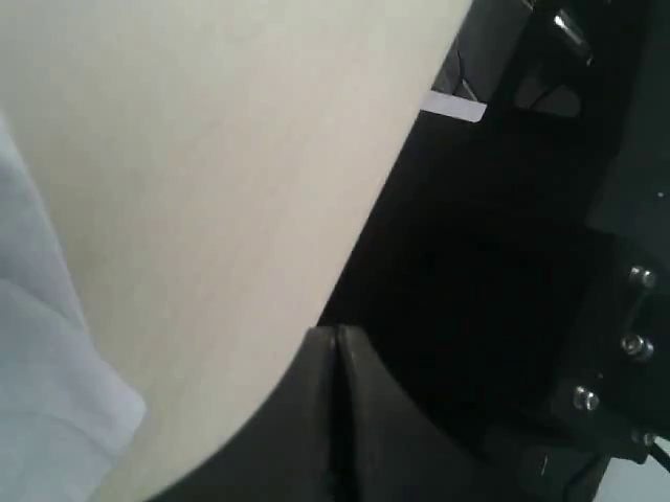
measured depth of the surface at x=121, y=481 (m) ... 0.166
the surface at x=327, y=456 z distance from camera (m) ... 0.069
far object the surface at x=642, y=45 vs the surface at x=293, y=127 ... surface at x=642, y=45
depth of the surface at x=185, y=67 (m) ... 0.157
